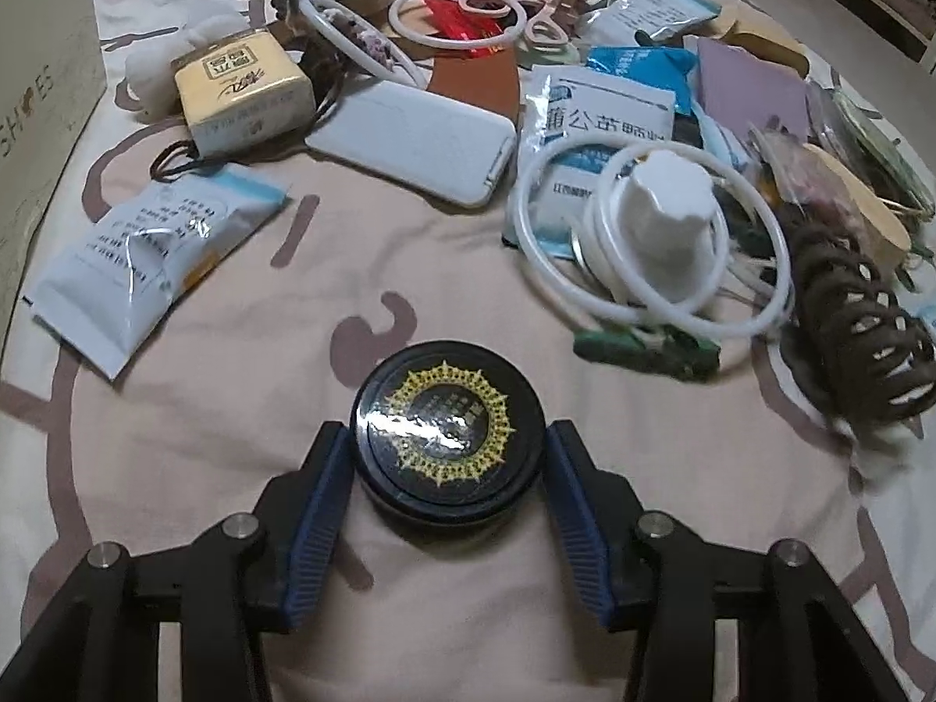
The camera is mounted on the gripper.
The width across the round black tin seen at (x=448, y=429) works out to 4.3 cm.
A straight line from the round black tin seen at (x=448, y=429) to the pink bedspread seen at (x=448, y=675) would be 6.4 cm long.
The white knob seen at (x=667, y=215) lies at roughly 11.6 cm from the camera.
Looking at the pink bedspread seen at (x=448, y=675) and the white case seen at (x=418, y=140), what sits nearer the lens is the pink bedspread.
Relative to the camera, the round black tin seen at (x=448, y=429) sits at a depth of 10.3 cm.
